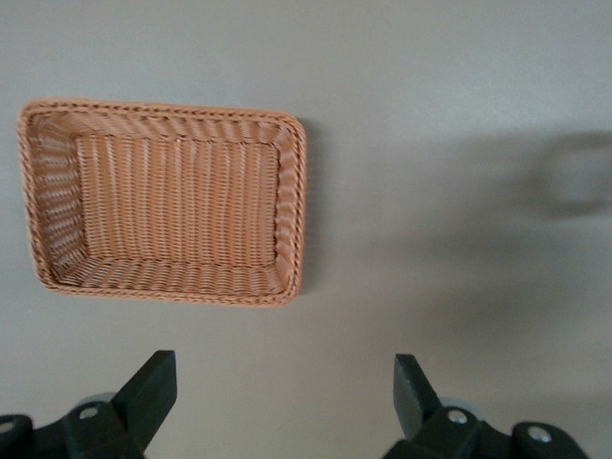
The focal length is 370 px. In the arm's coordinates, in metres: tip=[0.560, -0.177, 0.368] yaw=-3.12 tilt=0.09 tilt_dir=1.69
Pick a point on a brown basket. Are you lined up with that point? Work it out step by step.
Brown basket: pixel (156, 201)
Spot straight below the gripper: (298, 240)
Offset right in the image ~ -0.197 m
Offset up in the image ~ 0.048 m
Image right, in the arm's axes = (cos(yaw), sin(yaw)) = (cos(-3.12), sin(-3.12)) = (-1.000, -0.022)
Image up, in the arm's axes = (-sin(yaw), cos(yaw)) = (0.022, -1.000)
Move = offset right * image right + offset up * image up = -0.197 * (-1.000, -0.022) + 0.048 * (0.022, -1.000) = (0.198, -0.044) m
Target = tip + move = (0.560, -0.177) + (0.198, -0.044) = (0.758, -0.221) m
Distance to move = sqrt(0.198**2 + (-0.044)**2) = 0.203 m
Lined up (within 0.02 m)? 0.203 >= 0.02, so no
